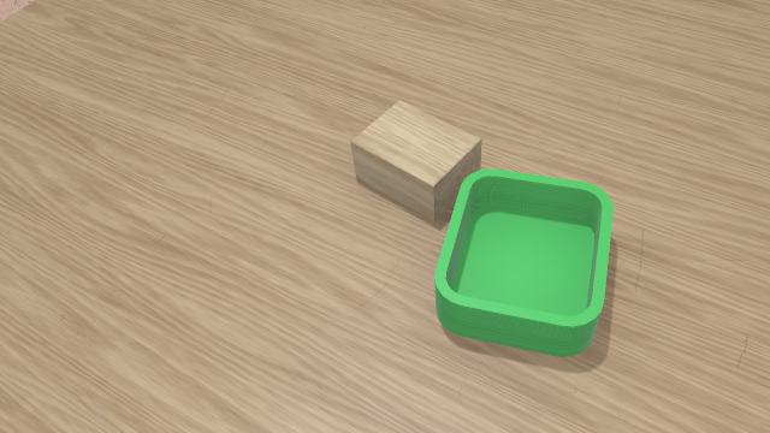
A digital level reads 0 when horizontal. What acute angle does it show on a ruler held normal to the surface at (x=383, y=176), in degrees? 0 degrees
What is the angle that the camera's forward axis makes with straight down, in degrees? 41 degrees
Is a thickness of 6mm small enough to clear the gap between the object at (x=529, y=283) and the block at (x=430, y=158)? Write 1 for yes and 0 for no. 1
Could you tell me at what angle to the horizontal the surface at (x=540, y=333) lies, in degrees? 90 degrees
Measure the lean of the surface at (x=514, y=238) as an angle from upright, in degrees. 90 degrees
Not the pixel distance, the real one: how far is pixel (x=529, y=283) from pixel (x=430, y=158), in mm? 89mm
